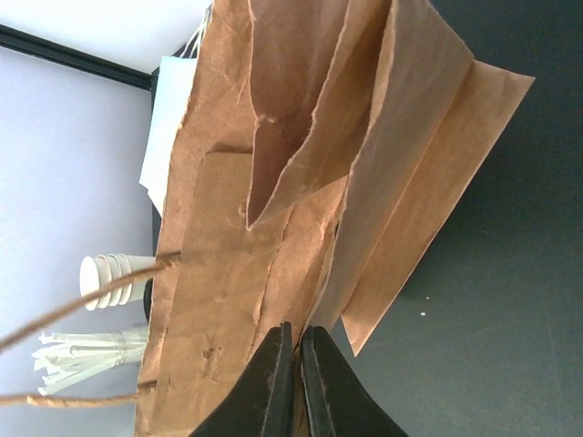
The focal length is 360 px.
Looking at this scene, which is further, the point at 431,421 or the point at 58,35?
the point at 58,35

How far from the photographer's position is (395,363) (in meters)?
0.379

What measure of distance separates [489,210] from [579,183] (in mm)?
67

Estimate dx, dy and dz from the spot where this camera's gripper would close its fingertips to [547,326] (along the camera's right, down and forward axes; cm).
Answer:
(20.9, 5.4, 19.3)

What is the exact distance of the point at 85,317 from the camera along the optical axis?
742 millimetres

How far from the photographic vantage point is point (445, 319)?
0.344 meters

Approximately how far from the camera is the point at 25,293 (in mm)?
677

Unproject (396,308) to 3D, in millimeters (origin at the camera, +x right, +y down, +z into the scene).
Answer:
(116, 95, 380)

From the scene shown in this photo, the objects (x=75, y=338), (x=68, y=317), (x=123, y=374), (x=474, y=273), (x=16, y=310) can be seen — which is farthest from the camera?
(x=123, y=374)

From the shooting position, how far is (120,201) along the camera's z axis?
2.683ft

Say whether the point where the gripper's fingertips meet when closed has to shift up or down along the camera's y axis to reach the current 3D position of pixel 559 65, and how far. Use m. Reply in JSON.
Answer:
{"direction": "up", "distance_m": 0.160}

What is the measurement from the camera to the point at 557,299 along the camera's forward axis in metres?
0.284

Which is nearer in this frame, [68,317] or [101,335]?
[101,335]

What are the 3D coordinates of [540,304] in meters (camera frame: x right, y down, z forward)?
(0.209, 0.070, 0.292)

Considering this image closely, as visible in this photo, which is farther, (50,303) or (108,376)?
(108,376)

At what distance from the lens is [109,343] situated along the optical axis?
57.7 cm

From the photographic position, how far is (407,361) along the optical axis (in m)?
0.370

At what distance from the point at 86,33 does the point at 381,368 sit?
79.2cm

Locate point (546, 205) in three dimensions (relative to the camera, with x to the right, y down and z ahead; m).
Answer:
(0.214, -0.012, 0.292)

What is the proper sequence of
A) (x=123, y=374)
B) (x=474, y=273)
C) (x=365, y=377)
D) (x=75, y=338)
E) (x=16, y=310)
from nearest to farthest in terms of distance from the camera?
(x=474, y=273), (x=365, y=377), (x=75, y=338), (x=16, y=310), (x=123, y=374)

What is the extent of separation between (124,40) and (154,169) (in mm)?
274

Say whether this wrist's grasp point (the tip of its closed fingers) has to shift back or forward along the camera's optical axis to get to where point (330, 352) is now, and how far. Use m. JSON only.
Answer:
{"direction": "back", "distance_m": 0.019}

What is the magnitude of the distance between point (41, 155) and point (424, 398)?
0.797m

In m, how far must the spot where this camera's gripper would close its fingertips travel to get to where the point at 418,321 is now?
0.306

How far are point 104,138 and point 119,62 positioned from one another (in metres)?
0.179

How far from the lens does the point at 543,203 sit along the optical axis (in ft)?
0.962

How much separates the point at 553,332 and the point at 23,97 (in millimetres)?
915
